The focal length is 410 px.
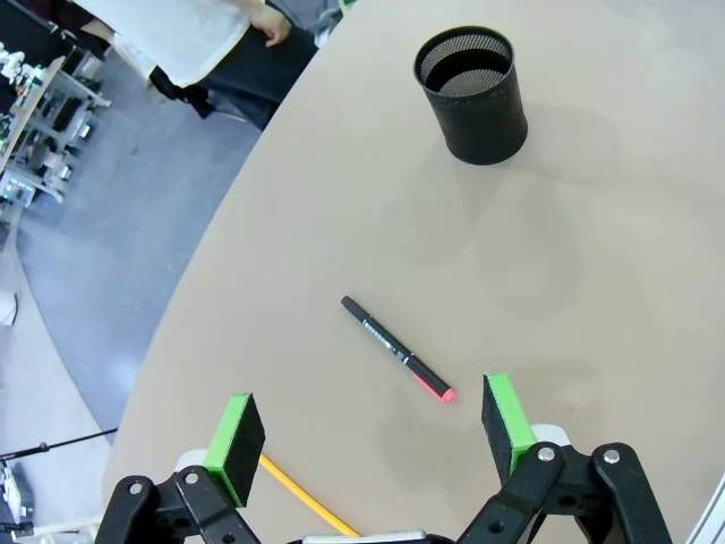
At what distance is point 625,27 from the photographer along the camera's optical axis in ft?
1.083

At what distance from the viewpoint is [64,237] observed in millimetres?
2762

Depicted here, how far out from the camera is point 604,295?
28.9 cm

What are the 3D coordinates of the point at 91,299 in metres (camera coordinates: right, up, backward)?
(-1.799, -0.134, -2.280)

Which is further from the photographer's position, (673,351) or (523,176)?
(523,176)

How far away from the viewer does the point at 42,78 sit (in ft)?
7.860

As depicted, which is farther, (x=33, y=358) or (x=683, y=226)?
(x=33, y=358)

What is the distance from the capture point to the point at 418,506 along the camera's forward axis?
0.303m

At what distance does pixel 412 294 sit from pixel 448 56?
21.3 centimetres

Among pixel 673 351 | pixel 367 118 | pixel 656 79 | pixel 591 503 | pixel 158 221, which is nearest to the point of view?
pixel 591 503

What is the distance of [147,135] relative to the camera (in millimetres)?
2525

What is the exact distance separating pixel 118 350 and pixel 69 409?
741 millimetres

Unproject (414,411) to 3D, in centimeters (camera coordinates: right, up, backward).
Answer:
(4.1, -11.0, -32.9)

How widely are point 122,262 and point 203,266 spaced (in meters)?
2.145

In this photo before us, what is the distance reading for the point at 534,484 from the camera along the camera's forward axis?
0.083 m

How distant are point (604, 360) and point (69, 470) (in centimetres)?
301.5

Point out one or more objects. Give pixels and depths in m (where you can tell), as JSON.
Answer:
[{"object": "black mesh pen holder", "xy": [472, 93]}, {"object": "yellow pencil", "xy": [297, 494], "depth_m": 0.344}]

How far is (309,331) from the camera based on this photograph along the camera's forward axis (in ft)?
1.285
